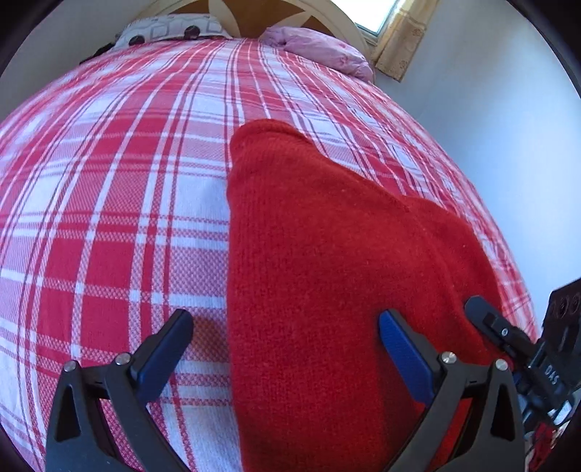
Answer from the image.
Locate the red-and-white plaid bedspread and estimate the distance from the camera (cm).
(108, 217), 12.0 centimetres
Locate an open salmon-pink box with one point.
not in view
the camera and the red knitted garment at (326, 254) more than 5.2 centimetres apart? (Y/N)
Y
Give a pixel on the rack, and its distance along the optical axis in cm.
no rack in this image
